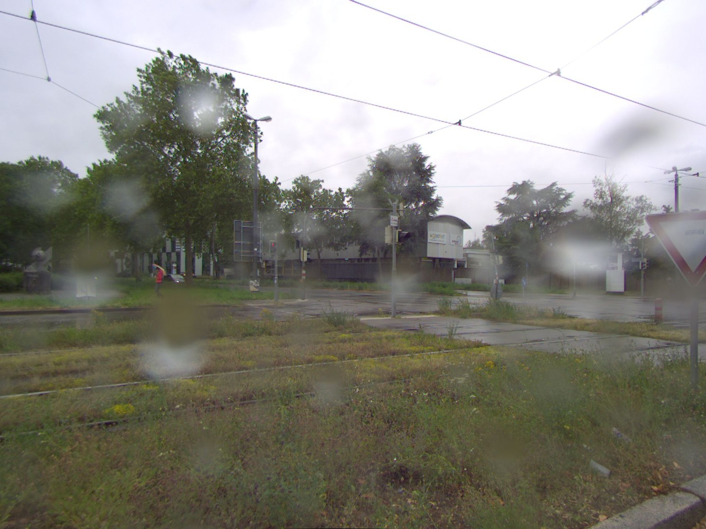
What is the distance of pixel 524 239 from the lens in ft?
165

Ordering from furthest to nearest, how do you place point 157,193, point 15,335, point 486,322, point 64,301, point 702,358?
point 157,193 > point 64,301 > point 486,322 > point 15,335 > point 702,358

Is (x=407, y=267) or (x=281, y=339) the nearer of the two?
(x=281, y=339)

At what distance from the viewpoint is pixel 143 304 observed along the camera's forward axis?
52.0ft

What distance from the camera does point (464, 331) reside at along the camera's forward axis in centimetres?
1069

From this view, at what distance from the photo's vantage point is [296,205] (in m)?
57.0

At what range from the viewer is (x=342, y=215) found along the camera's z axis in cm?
5997

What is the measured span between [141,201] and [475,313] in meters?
31.9

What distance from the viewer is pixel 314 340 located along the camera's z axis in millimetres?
8545

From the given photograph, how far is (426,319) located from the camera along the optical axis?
13135mm

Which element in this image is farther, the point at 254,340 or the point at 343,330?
the point at 343,330

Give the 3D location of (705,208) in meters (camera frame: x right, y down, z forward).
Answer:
(3.49, -0.53, 4.42)

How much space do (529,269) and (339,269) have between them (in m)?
29.4

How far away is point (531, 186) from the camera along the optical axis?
8107 cm

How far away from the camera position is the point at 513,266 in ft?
177

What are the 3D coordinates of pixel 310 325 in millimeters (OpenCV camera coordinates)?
(-1092, 1509, 11094)

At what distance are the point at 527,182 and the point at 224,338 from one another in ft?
256

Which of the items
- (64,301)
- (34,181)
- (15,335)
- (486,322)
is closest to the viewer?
(15,335)

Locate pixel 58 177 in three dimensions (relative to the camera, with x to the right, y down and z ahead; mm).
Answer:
(-44839, -12728, 64818)

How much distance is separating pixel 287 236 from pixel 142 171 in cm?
3552

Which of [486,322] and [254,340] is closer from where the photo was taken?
[254,340]

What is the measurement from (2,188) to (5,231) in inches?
187

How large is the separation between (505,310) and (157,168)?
101ft
